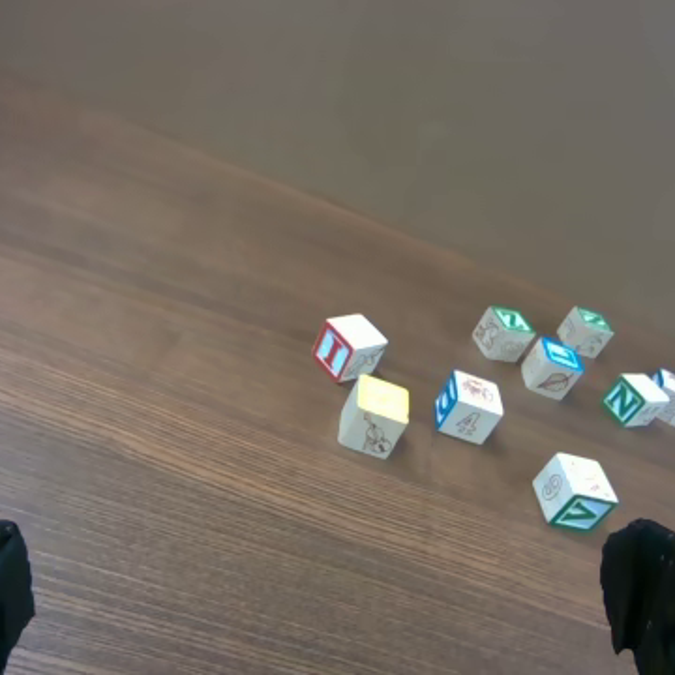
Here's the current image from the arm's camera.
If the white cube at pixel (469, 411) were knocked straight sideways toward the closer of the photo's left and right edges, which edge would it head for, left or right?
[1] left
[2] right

[2] right

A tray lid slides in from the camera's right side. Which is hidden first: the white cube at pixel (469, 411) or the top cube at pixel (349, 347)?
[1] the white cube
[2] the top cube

[1] the white cube

